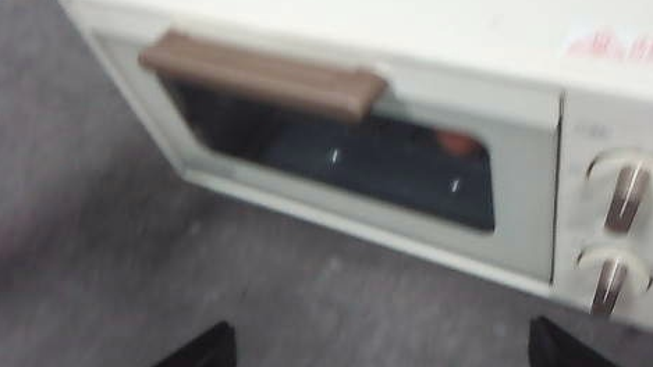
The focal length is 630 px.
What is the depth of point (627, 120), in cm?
24.6
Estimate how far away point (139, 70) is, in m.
0.399
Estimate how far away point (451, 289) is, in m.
0.424
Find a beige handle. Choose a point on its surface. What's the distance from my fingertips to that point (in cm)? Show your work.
Where the fingertips would meet: pixel (386, 340), depth: about 12.3 cm
Beige handle: pixel (337, 93), depth: about 28.2 cm
Ahead = object depth - fingertip depth = 28.2 - 12.3 = 15.9 cm
Right of the fingertips: about -2.1 cm
Down from the fingertips: about -7.3 cm
Straight-line distance = sqrt(ahead^2 + right^2 + down^2) = sqrt(15.9^2 + (-2.1)^2 + (-7.3)^2) = 17.6 cm
